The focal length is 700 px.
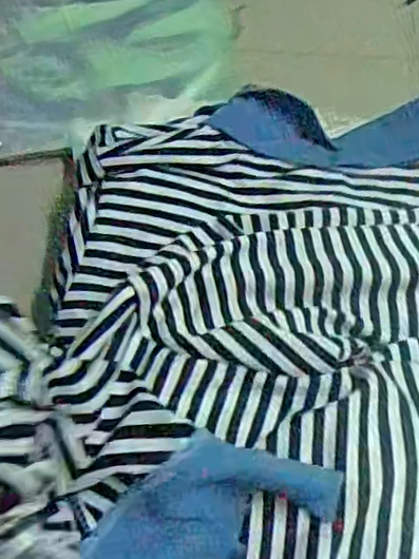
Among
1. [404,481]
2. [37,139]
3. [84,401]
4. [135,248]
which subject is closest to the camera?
[84,401]

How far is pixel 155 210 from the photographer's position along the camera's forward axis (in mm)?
533

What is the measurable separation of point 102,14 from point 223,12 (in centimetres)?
12.4

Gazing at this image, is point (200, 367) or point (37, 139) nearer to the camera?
point (200, 367)

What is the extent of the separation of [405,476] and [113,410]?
17.4 cm

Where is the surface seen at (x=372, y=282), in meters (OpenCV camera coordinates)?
(0.112, 0.001, 0.482)

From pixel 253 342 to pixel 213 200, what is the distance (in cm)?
14.5

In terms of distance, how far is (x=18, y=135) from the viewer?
2.065 ft

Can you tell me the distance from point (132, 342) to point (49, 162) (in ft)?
0.833

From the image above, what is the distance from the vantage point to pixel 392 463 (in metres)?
0.416

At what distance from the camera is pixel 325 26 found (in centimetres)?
111.7

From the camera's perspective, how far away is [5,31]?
0.696 m

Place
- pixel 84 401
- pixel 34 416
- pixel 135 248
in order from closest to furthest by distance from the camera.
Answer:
pixel 34 416 → pixel 84 401 → pixel 135 248

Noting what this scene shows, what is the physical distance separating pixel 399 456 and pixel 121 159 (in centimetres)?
28.9

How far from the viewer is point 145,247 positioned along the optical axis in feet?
1.711

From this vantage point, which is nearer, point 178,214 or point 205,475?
point 205,475

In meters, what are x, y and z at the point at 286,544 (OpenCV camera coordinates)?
(0.043, 0.147, 0.405)

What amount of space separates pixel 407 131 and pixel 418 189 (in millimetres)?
53

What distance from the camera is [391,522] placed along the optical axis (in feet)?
1.349

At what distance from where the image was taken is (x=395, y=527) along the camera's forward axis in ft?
1.348

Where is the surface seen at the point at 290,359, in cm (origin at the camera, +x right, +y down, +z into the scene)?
(5.0, 4.8, 43.8)

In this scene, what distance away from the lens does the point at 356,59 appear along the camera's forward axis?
3.667ft

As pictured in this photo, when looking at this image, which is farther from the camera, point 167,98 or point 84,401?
point 167,98
